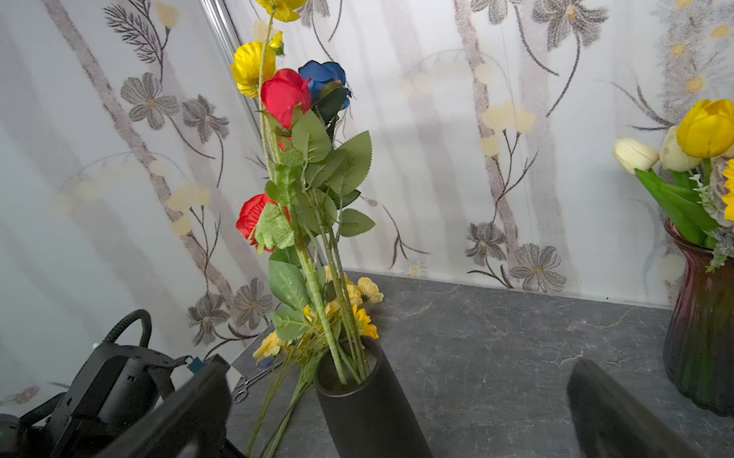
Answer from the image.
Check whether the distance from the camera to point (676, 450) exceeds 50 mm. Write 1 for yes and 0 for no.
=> 1
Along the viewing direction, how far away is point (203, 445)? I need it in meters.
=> 0.096 m
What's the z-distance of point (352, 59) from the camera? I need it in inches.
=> 25.6 in
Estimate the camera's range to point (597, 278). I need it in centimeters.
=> 58.0 cm
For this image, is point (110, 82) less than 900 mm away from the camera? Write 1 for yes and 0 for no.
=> 1
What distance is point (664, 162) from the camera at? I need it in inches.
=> 11.9 in
